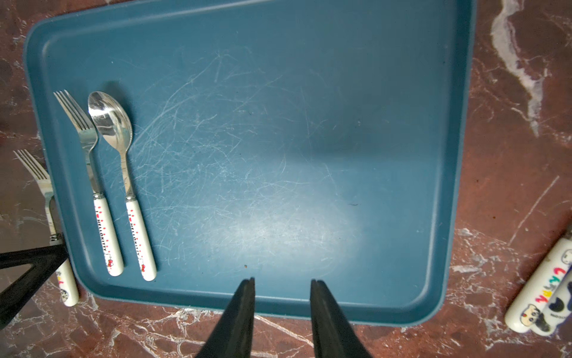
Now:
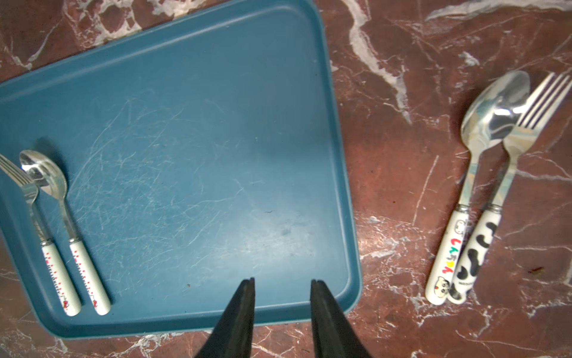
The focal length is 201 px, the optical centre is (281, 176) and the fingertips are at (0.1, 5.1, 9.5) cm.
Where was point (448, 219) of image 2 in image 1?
[552, 246]
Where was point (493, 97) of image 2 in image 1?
out of view
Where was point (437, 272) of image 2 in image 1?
[528, 299]
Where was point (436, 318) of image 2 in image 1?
[508, 345]
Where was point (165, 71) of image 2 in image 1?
[268, 30]
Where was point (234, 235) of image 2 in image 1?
[309, 223]
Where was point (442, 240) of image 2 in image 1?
[539, 266]
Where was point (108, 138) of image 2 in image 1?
[188, 95]
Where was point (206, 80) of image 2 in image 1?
[314, 48]
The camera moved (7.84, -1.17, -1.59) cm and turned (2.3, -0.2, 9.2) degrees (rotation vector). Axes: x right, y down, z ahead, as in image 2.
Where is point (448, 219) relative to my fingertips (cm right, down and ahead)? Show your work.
Same point in image 1: (552, 246)
Lens distortion: small
With the camera's turn undone = (552, 246) rotated by (-2.3, 0.2, -9.2) degrees = (565, 210)
Shift in x = 565 - 448 = 117 px
Pixels from centre = 565 - 281 = 284 px
Depth = (focal length * move right - pixels from centre * move ahead) / shift = (201 * 7.84 - 284 * (-1.59)) / 117 = (1575.84 - (-451.56)) / 117 = 2027.4 / 117 = 17.3 cm
Right of the camera: about 14.4 cm
Down from the camera: about 3.5 cm
From the fingertips = (right, down, depth) - fingertips = (14.4, 3.5, 17.3) - (0.1, 5.1, 9.5) = (14.3, -1.6, 7.8) cm
Between the fingers? no
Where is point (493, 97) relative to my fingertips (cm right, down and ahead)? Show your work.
Same point in image 1: out of view, so can't triangulate
Depth by eye: about 14.4 cm
Right of the camera: about 15.3 cm
Down from the camera: about -5.3 cm
From the fingertips = (right, down, depth) - fingertips = (15.3, -5.3, 14.4) - (0.1, 5.1, 9.5) = (15.2, -10.4, 4.9) cm
Between the fingers? no
